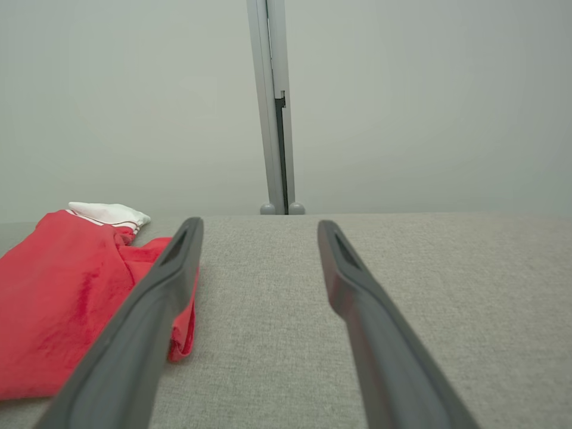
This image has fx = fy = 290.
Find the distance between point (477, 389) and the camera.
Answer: It's about 183 millimeters away.
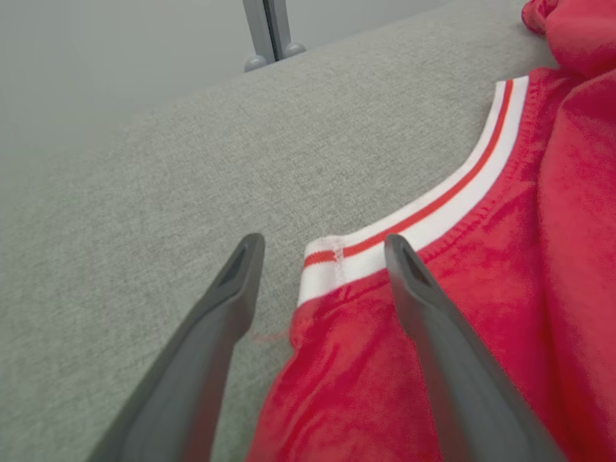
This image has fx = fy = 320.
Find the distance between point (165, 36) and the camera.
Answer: It's about 421 millimeters away.
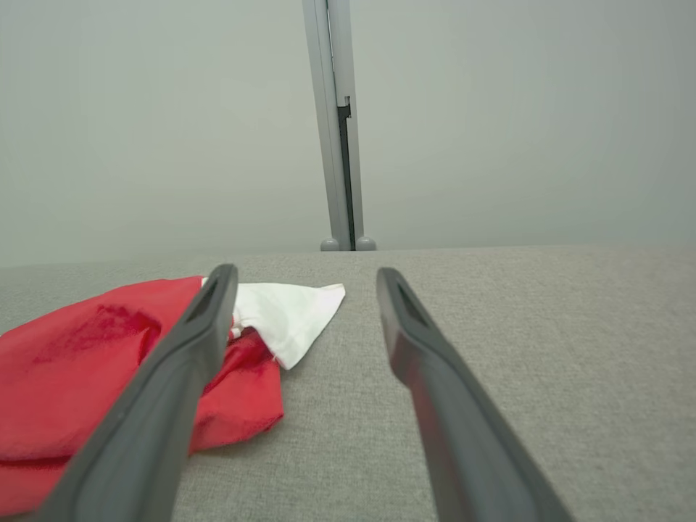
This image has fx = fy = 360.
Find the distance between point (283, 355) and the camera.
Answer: It's about 228 millimeters away.
